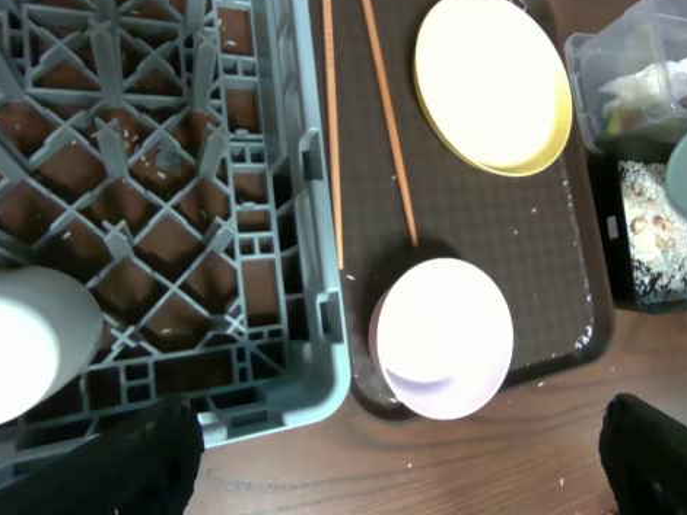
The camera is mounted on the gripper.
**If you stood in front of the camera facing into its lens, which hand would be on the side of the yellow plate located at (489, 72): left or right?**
left

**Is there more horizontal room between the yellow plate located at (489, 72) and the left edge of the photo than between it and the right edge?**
yes

